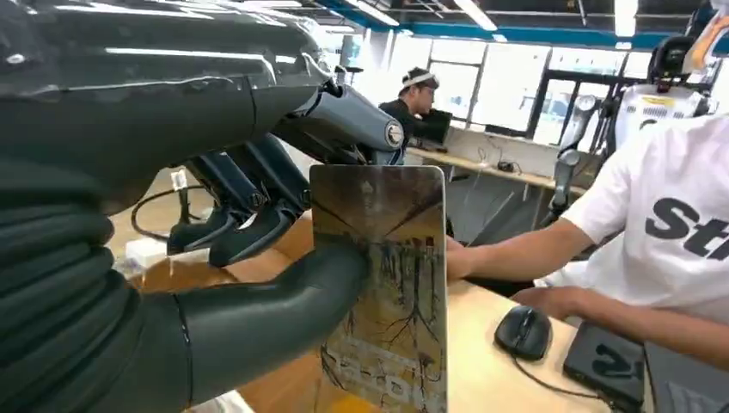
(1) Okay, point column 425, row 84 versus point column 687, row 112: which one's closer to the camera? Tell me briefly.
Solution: Pretty sure it's point column 687, row 112.
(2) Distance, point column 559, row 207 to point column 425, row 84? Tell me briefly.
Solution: 3.0 feet
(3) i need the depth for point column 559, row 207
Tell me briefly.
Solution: 5.7 feet from the camera.
